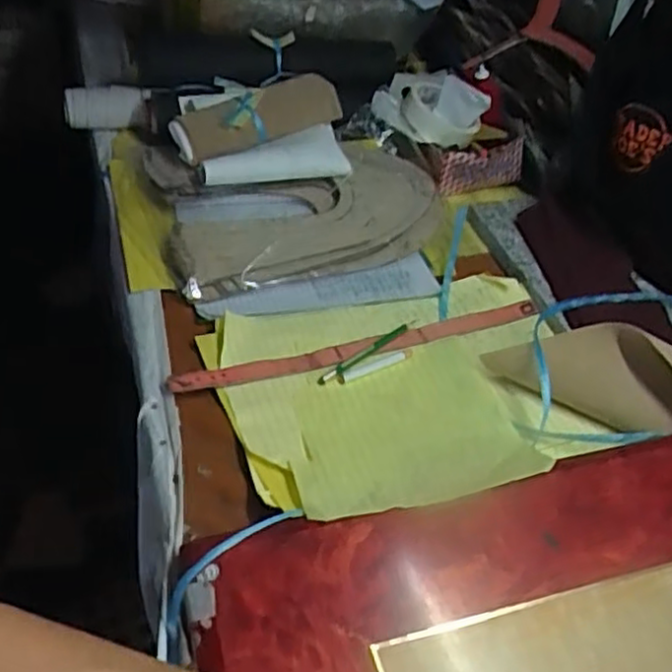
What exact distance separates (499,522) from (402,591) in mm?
90

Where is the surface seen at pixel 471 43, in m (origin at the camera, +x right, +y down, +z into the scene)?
(0.214, -0.461, 1.122)

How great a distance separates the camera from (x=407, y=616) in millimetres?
448

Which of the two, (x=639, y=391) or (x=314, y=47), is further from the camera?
(x=314, y=47)

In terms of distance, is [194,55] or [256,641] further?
[194,55]

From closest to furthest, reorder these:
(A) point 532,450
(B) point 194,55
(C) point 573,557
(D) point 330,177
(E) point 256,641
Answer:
(E) point 256,641 → (C) point 573,557 → (A) point 532,450 → (D) point 330,177 → (B) point 194,55

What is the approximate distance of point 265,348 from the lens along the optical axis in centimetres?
64.3

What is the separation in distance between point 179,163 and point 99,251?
82.3cm

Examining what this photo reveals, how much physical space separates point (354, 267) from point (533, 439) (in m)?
0.264

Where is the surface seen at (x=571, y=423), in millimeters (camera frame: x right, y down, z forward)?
(202, 75, 609)

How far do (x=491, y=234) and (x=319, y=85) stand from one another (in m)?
0.277

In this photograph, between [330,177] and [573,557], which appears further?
[330,177]

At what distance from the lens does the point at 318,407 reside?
0.596 metres

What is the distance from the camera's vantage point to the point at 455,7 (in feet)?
3.771

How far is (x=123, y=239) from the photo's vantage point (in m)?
0.713

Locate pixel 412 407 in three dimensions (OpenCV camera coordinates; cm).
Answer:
(6.5, 6.1, 60.3)

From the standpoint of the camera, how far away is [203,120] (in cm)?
78.0

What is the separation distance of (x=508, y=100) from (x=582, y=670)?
71.6cm

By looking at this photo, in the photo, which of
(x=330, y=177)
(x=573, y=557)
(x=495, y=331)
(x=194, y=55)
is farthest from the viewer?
(x=194, y=55)

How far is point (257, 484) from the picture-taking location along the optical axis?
523mm

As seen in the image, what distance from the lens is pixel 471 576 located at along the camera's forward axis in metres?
0.471

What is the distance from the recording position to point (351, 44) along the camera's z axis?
3.381 feet

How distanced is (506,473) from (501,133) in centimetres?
55.2
